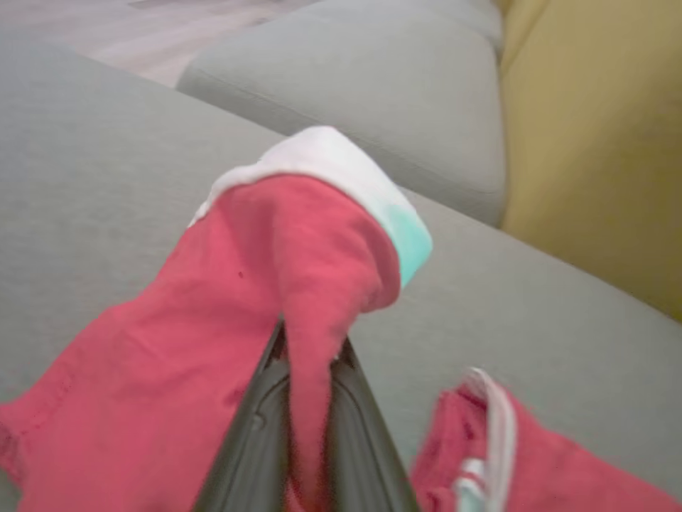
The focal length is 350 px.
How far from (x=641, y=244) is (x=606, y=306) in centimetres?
14.0

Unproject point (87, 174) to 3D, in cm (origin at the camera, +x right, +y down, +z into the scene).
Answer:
(-21.0, -6.8, 27.4)

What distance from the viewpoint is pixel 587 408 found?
0.265 metres

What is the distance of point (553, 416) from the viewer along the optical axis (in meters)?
0.248

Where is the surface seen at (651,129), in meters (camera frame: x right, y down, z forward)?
(0.339, -0.137, 0.417)

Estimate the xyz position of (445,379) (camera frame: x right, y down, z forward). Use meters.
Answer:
(0.070, 0.083, 0.238)

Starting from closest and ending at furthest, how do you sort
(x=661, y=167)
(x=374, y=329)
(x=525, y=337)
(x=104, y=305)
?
(x=104, y=305) < (x=374, y=329) < (x=525, y=337) < (x=661, y=167)

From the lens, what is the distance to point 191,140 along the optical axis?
1.154 ft

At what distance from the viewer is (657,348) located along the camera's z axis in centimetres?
36.2

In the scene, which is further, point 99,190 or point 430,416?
point 99,190

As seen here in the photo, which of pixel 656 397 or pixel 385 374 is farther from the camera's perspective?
pixel 656 397

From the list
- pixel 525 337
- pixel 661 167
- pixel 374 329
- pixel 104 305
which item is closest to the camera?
pixel 104 305

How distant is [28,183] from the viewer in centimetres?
24.8

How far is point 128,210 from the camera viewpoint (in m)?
0.258

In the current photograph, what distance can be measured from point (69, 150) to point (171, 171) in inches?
3.53

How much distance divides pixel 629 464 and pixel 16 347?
1.287ft

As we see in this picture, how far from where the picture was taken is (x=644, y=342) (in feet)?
1.182

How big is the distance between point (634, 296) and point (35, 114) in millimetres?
732

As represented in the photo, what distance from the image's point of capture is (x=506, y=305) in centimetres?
32.4

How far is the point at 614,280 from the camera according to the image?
19.48 inches

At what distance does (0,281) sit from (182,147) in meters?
0.201

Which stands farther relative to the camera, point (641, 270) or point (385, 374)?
point (641, 270)

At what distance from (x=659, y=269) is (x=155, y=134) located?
61.2 centimetres
